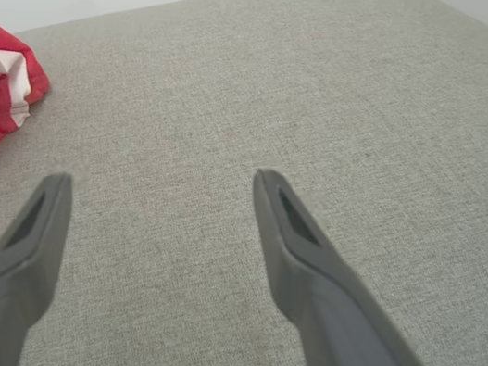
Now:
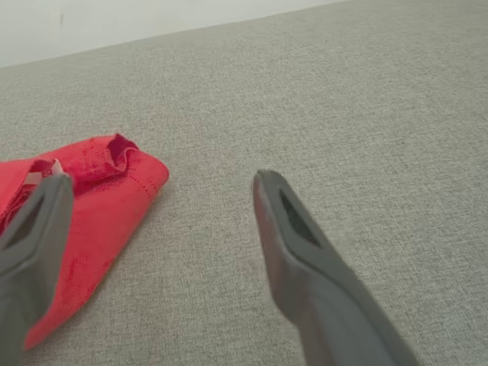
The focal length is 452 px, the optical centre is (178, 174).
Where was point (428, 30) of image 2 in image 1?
[327, 15]
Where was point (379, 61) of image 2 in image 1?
[280, 46]
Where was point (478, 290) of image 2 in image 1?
[350, 255]
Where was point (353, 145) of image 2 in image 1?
[251, 129]
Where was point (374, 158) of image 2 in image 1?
[269, 141]
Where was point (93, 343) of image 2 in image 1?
hidden
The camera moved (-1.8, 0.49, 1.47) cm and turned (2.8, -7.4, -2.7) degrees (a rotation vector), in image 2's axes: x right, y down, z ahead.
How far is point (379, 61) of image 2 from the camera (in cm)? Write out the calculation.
Same point in image 1: (280, 46)
Lens distortion: small
Corrected for the turn = (280, 46) rotated by (-2.8, 7.4, 2.7) degrees = (347, 71)
Parallax in x = 347 - 379 = -32 px
Pixels from centre = 347 - 178 = 169 px
Depth = (focal length * move right - pixels from centre * move ahead) / parallax = (452 * (-1.8) - 169 * 1.47) / (-32) = (-813.6 - 248.43) / (-32) = -1062.03 / (-32) = 33.2 cm
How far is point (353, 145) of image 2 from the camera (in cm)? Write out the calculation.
Same point in image 1: (251, 129)
Lens distortion: small
Corrected for the turn = (251, 129) rotated by (-2.8, 7.4, 2.7) degrees = (314, 155)
Parallax in x = 314 - 353 = -39 px
Pixels from centre = 314 - 178 = 136 px
Depth = (focal length * move right - pixels from centre * move ahead) / parallax = (452 * (-1.8) - 136 * 1.47) / (-39) = (-813.6 - 199.92) / (-39) = -1013.52 / (-39) = 26.0 cm
